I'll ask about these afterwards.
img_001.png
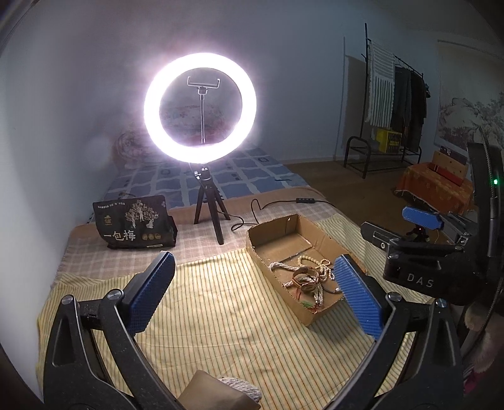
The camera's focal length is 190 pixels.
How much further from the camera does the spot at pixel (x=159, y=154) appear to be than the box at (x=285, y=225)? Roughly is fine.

Approximately 57 centimeters

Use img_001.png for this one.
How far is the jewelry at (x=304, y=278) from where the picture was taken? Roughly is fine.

Approximately 39 centimeters

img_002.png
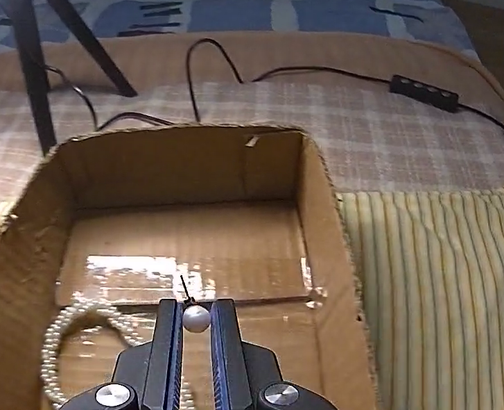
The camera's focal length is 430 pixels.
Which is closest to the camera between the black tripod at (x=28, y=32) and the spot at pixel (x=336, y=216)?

The spot at pixel (x=336, y=216)

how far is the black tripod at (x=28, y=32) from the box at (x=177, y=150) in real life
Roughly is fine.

Approximately 17 centimeters

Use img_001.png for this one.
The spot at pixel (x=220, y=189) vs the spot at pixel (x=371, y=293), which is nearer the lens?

The spot at pixel (x=371, y=293)

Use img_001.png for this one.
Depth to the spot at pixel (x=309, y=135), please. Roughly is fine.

Approximately 196 centimeters

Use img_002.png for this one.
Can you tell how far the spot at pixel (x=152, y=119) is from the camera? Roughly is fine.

Approximately 36 centimeters

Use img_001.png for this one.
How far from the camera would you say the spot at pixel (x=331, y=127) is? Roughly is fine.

Approximately 200 centimeters

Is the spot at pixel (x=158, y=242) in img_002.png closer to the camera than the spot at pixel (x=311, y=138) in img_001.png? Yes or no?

Yes

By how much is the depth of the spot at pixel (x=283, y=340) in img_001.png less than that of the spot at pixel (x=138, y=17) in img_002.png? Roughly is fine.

27 centimeters

